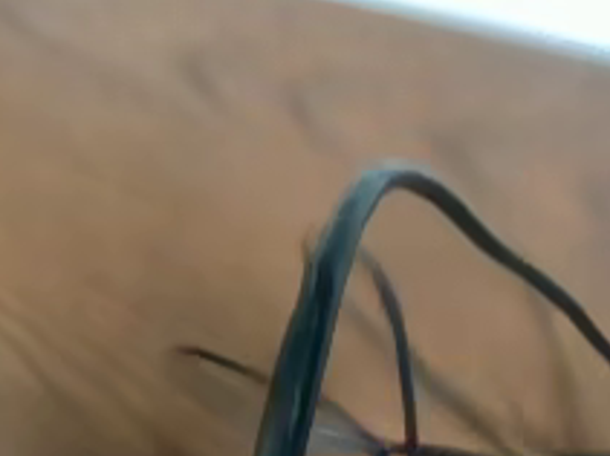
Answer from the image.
Which is nearer to the camera, would you say: point (209, 105) or point (492, 321)? Return JSON.

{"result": "point (492, 321)"}

Which of these is closer to the viewer: point (290, 85) or point (547, 200)? Return JSON.

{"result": "point (547, 200)"}

Give me the depth of point (518, 379). [centimetres] Return JSON.

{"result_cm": 47.6}

